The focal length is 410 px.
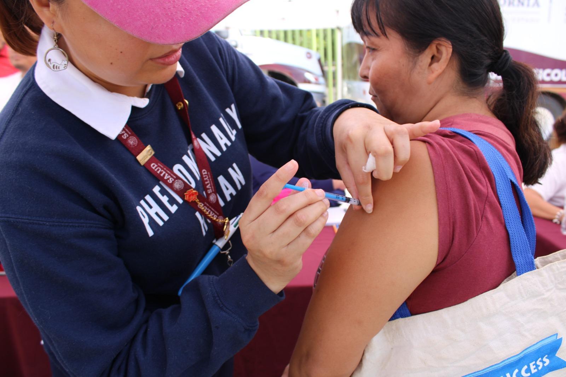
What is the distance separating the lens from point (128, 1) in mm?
688

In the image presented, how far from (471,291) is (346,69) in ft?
24.1

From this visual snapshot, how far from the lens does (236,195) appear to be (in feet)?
3.84

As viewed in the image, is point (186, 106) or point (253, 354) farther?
point (253, 354)

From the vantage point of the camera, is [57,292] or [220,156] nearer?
[57,292]

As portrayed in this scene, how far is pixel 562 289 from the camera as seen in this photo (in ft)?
2.73

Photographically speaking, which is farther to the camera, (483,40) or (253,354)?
(253,354)

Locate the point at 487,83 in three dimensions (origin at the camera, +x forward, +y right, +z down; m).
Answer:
(1.18, 0.59, -0.30)

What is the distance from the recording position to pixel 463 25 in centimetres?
104

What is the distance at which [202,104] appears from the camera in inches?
43.1

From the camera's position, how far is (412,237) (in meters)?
0.83

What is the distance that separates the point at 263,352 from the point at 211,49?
52.0 inches

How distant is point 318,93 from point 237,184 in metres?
6.46

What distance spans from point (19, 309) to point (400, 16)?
6.10 feet

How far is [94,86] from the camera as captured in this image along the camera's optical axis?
860 millimetres

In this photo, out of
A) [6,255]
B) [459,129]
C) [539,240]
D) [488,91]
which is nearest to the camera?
[6,255]

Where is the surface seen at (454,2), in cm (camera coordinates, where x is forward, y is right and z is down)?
(103, 43, -47)

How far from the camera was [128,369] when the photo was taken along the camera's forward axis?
80 cm

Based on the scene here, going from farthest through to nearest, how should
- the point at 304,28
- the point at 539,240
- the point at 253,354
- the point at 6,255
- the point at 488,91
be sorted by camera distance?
the point at 304,28, the point at 539,240, the point at 253,354, the point at 488,91, the point at 6,255

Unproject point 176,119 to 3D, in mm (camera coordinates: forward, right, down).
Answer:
(1036, -271, -176)

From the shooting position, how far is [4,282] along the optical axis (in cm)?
183

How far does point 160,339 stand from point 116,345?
0.27ft

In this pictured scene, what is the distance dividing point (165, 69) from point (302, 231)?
1.51 ft
